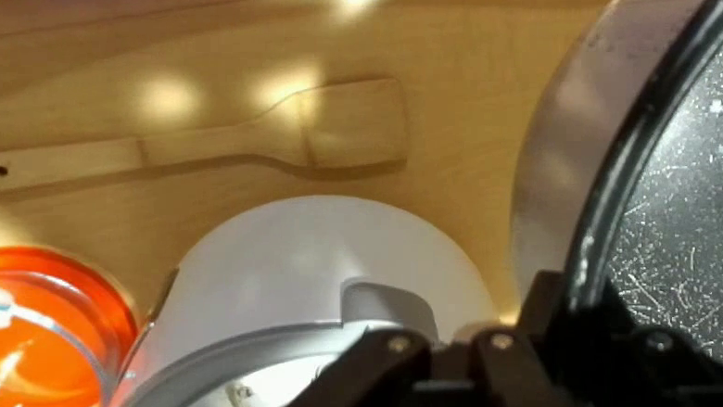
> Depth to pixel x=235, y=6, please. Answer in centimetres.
It's roughly 48.3 centimetres from the lens.
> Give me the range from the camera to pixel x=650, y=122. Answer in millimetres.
130 millimetres from the camera.
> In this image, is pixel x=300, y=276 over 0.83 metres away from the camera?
nope
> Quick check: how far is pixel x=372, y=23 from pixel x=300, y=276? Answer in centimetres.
Roughly 20.1 centimetres in a straight line.
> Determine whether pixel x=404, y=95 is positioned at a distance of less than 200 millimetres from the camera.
nope
